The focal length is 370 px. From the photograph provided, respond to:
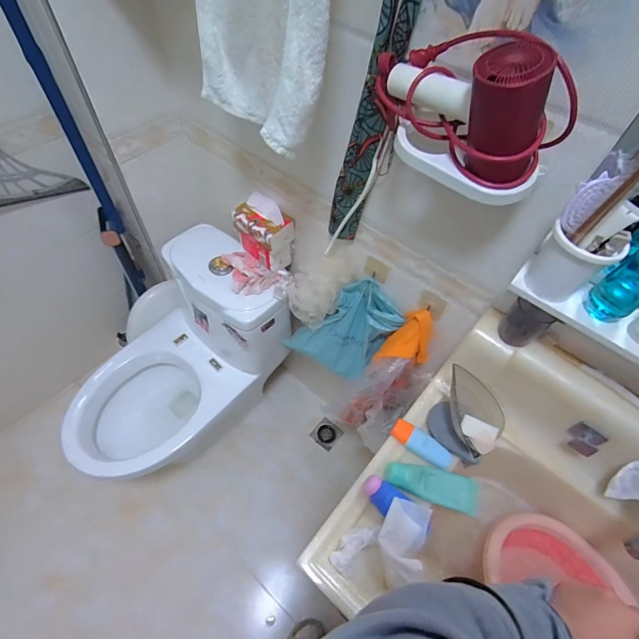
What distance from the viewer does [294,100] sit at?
483 mm

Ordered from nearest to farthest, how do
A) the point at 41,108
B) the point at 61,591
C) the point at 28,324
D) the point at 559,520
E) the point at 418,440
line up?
the point at 418,440, the point at 559,520, the point at 41,108, the point at 61,591, the point at 28,324

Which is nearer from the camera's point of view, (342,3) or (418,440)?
(342,3)

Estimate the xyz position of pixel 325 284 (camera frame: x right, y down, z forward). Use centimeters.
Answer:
(1.5, -8.0, 84.8)

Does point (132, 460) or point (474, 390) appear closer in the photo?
point (474, 390)

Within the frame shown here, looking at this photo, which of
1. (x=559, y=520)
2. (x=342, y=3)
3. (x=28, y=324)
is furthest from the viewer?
(x=28, y=324)

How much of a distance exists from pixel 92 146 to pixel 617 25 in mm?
1093

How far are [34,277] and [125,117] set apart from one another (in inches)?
29.18

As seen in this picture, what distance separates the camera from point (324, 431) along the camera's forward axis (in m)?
1.539

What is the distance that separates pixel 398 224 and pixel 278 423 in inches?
42.09

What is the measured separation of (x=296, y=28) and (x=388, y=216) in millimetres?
369

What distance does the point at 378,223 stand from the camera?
76.1 cm

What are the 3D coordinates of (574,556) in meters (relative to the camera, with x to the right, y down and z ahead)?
(0.469, 0.435, 0.682)

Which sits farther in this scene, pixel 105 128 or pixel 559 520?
pixel 105 128

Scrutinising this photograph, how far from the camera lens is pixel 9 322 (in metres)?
1.347

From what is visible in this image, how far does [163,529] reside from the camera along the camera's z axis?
1.267 metres

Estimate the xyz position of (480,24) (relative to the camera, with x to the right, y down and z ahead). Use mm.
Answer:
(193, -355, 447)

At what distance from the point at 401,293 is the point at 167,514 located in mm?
1120

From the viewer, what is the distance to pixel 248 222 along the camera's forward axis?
929 millimetres

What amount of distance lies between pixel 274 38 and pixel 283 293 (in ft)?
1.941

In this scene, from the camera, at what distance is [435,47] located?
1.536ft

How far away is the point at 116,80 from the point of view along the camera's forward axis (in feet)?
2.993

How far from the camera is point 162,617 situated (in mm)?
1148
